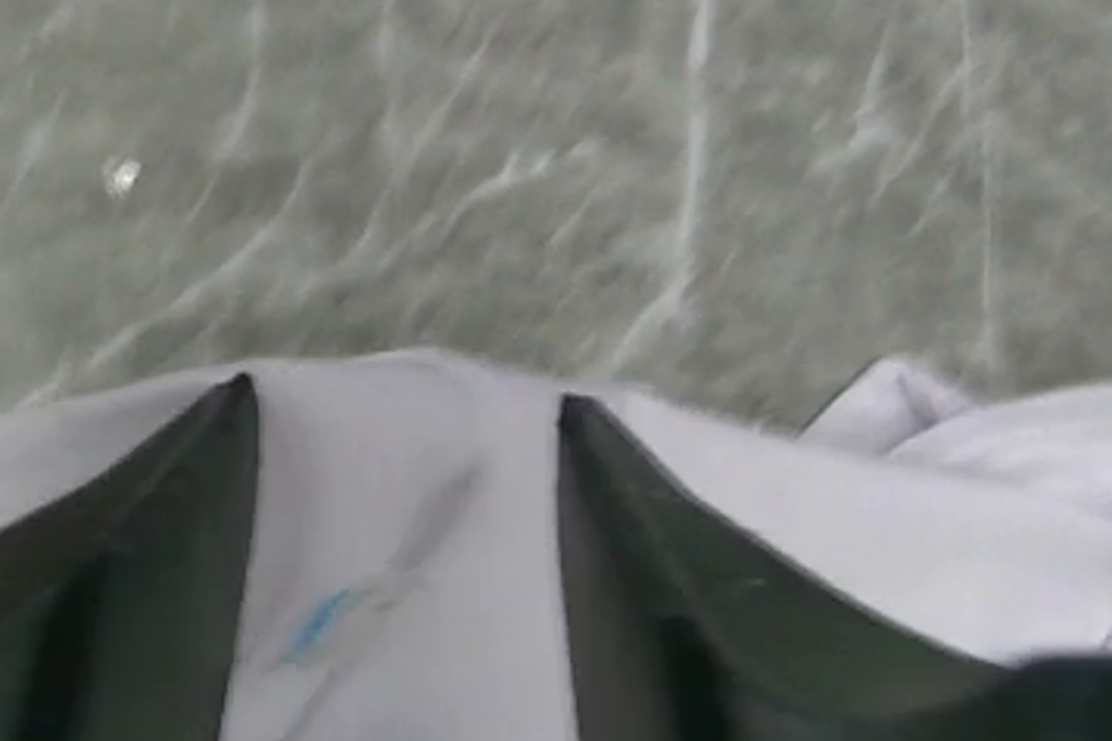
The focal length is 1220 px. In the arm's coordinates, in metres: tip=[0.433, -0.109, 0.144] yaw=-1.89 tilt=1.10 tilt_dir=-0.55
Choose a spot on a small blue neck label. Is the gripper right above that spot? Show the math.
Small blue neck label: pixel (319, 614)
Going straight down, the gripper lands at: (181, 441)
Offset right in the picture ≈ 0.028 m
Offset up in the picture ≈ -0.037 m
Picture right, in the arm's axes = (cos(yaw), sin(yaw)) = (cos(-1.89), sin(-1.89)) = (-0.314, -0.949)
Picture up, in the arm's axes = (-sin(yaw), cos(yaw)) = (0.949, -0.314)
Move = offset right · picture right + offset up · picture up = 0.028 · (-0.314, -0.949) + (-0.037) · (0.949, -0.314) = (-0.044, -0.015) m
New position = tip + move = (0.433, -0.109) + (-0.044, -0.015) = (0.389, -0.124) m
Distance to move = √((-0.044)² + (-0.015)²) = 0.046 m
Lined up (within 0.02 m)? 0.046 ≥ 0.02, so no
